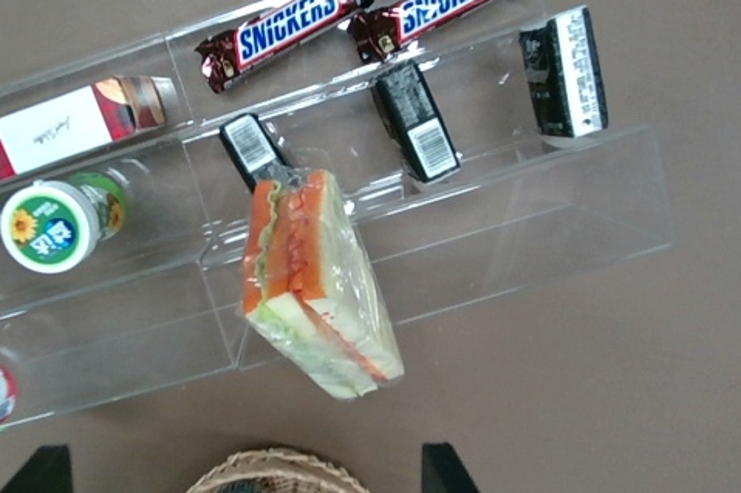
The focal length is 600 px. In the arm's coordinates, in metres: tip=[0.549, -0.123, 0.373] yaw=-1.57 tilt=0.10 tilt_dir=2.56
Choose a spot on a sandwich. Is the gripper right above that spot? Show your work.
Sandwich: at (316, 283)
Where the gripper would land: (283, 307)
Gap right in the image ≈ 0.015 m
Gap up in the image ≈ 0.011 m
Image right, in the arm's axes = (cos(yaw), sin(yaw)) = (cos(-1.57), sin(-1.57)) = (0.001, -1.000)
Image up, in the arm's axes = (-sin(yaw), cos(yaw)) = (1.000, 0.001)
Move = gap right × image right + gap up × image up = 0.015 × (0.001, -1.000) + 0.011 × (1.000, 0.001) = (0.011, -0.015) m
Target = tip + move = (0.549, -0.123) + (0.011, -0.015) = (0.560, -0.138) m
Distance to move = √(0.011² + (-0.015)²) = 0.019 m
Lined up (within 0.02 m)? 0.019 < 0.02, so yes
